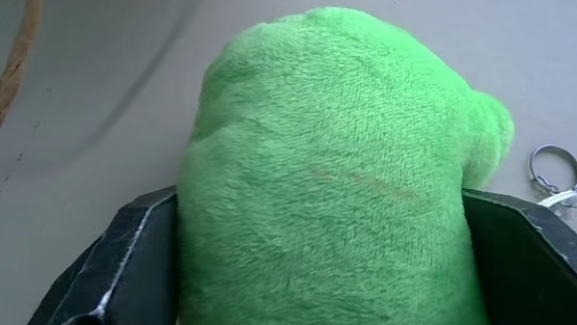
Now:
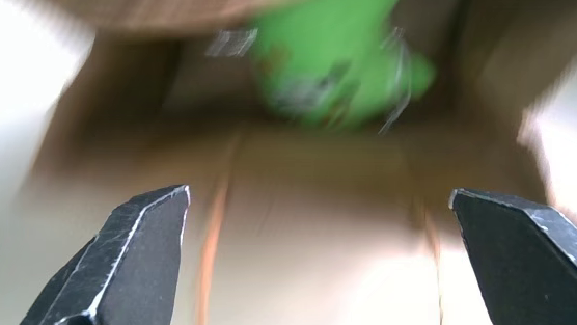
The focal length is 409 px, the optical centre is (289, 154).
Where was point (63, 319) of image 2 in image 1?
on the gripper
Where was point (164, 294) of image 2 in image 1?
on the gripper
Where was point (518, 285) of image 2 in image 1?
on the gripper
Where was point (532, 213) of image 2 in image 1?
on the gripper
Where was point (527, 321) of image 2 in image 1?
on the gripper
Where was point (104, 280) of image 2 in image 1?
on the gripper
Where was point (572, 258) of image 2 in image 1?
on the gripper
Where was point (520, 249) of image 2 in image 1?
on the gripper
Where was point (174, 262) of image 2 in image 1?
on the gripper
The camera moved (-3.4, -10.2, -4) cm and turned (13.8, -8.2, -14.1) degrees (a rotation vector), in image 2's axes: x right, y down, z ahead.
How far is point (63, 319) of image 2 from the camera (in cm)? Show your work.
Match in image 1: it moves with the camera, so can't triangulate
Estimated depth ≈ 5.5 cm
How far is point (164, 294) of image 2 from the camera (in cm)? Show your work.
Match in image 1: it moves with the camera, so can't triangulate
Estimated depth ≈ 8.0 cm
